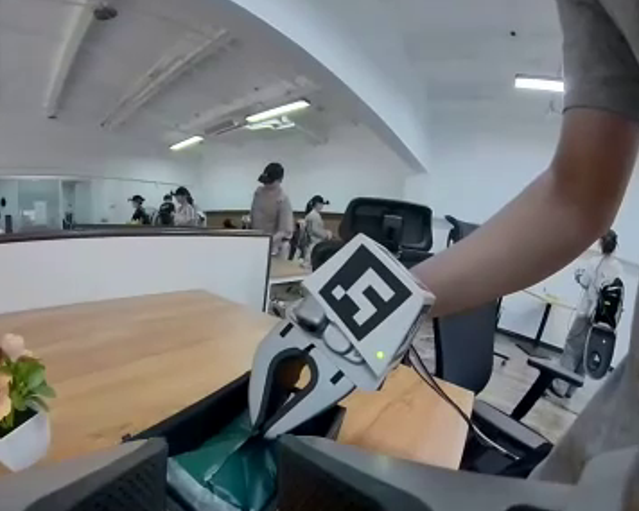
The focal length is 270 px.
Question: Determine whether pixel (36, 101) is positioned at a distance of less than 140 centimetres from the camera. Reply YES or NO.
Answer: NO

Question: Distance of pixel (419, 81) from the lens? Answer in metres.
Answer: Maybe 3.609 metres.

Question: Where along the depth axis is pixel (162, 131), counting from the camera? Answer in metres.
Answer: That's 5.403 metres.

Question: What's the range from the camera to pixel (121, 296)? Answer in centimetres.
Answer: Estimated at 76.6 centimetres.

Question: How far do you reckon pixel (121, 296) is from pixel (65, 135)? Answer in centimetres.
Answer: 559.3 centimetres

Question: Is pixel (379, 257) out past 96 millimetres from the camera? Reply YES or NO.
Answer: YES

